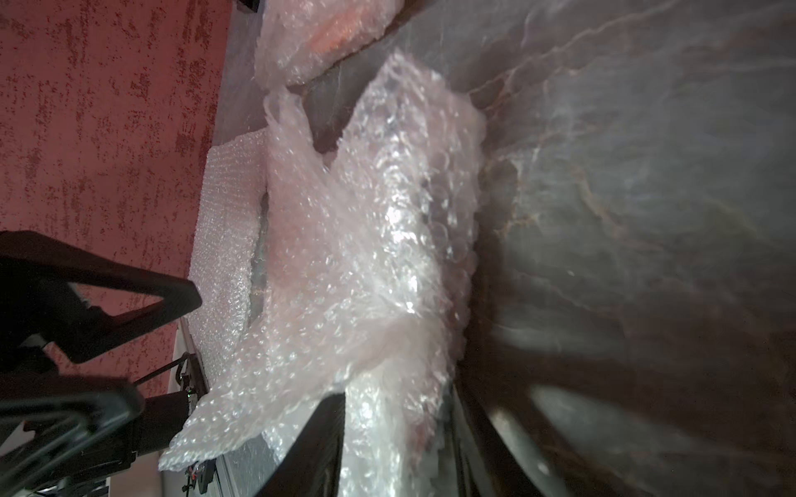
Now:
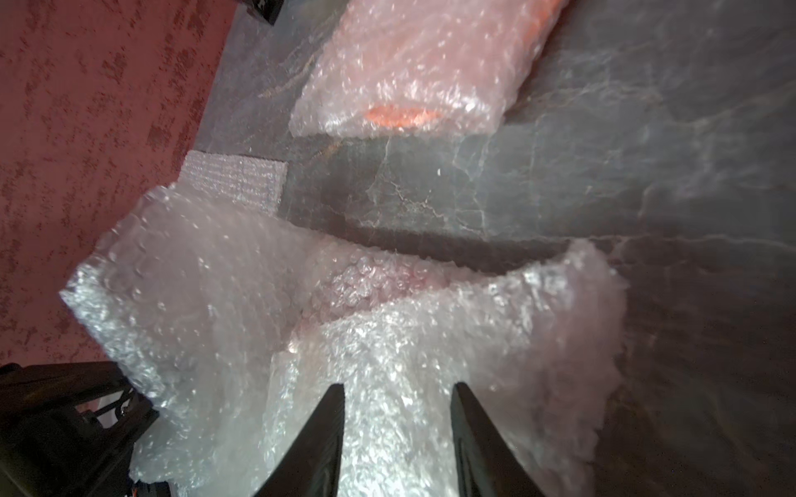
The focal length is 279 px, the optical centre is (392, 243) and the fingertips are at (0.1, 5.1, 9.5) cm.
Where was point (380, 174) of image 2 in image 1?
[336, 104]
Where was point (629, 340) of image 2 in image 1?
[519, 161]
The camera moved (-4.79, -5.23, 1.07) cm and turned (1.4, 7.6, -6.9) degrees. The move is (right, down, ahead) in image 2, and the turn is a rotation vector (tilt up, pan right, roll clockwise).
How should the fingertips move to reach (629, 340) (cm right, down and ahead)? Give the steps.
Match in image 1: (519, 161)
Lens distortion: small
Corrected for the turn = (519, 161) rotated by (-1.4, -7.6, 6.9) degrees = (484, 185)
Parallax in y = 185 − 340 = -155 px
Pixels from centre = 185 − 243 = -58 px
Depth = (focal length × move down − pixels from centre × move ahead) ÷ parallax = (279 × (-5.23) − (-58) × 1.07) ÷ (-155) = (-1459.17 − (-62.06)) ÷ (-155) = -1397.11 ÷ (-155) = 9.0 cm
Right of the camera ≈ 7.7 cm
Down from the camera ≈ 2.9 cm
From the fingertips = (right, down, depth) − fingertips = (7.7, 2.9, 9.0) − (0.1, 5.1, 9.5) = (7.6, -2.2, -0.5) cm
If I closed now, would that point be between the fingertips? no
